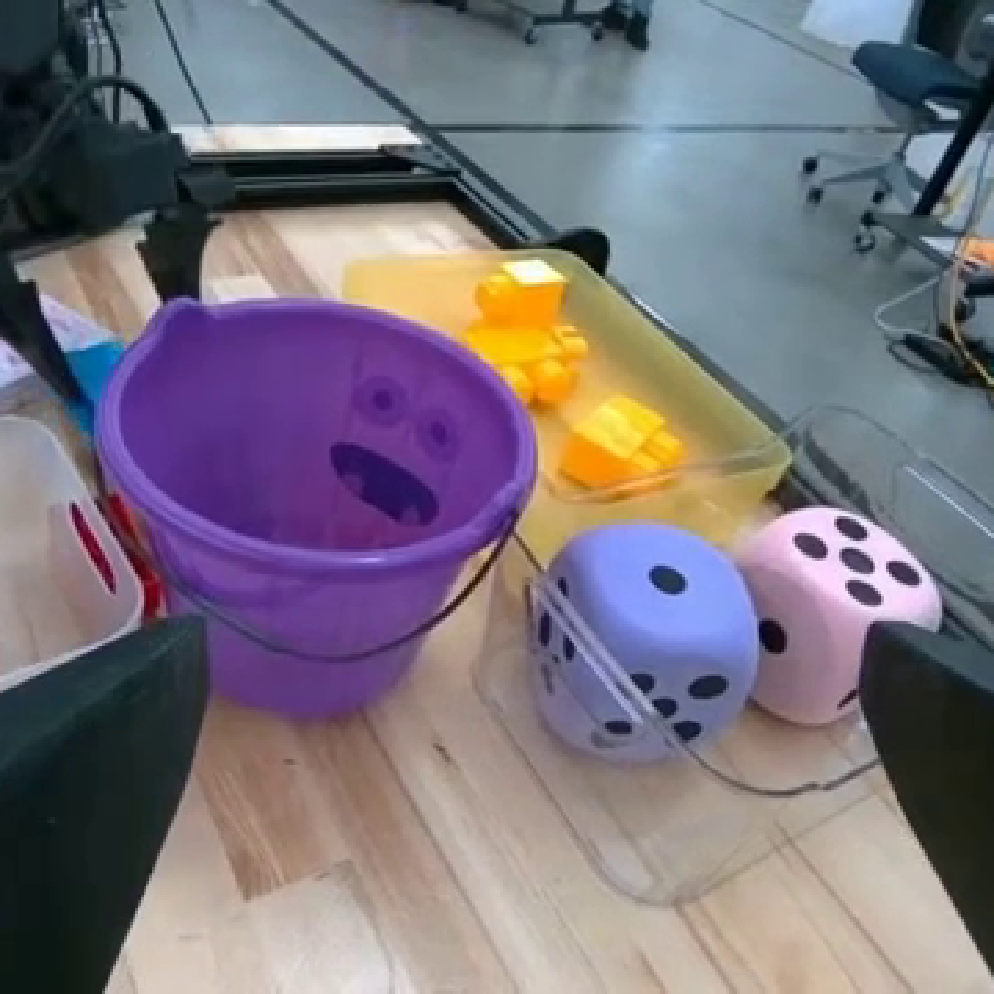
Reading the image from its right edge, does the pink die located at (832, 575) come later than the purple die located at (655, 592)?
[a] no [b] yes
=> [a]
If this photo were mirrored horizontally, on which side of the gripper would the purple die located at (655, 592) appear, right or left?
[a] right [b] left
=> [b]
